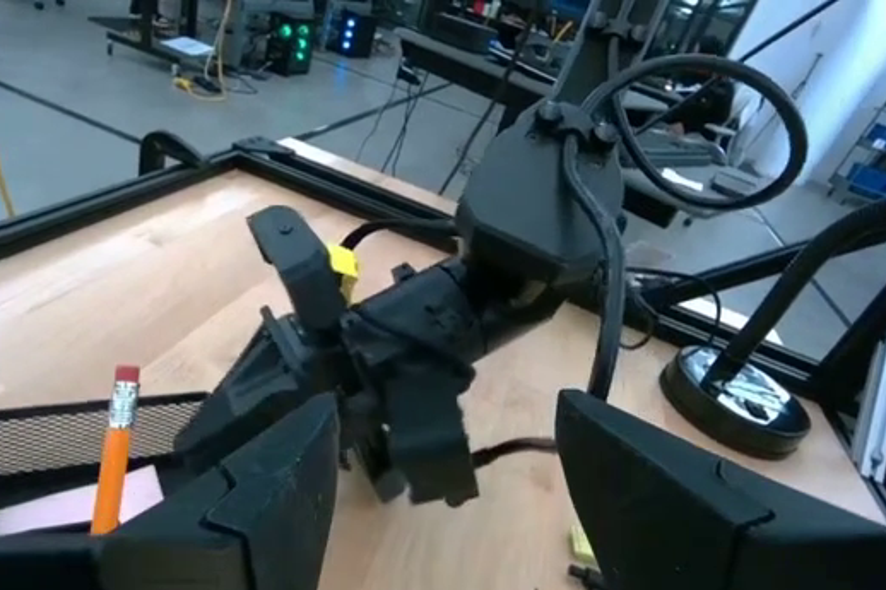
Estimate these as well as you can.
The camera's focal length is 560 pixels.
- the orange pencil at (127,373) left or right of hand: left
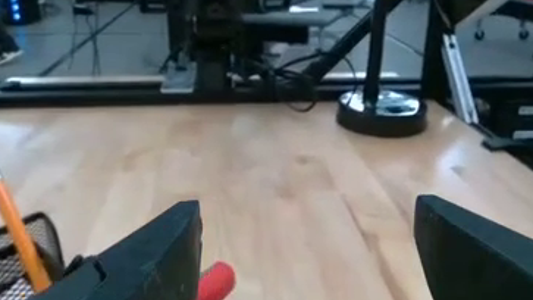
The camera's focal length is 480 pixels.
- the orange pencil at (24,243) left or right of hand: left
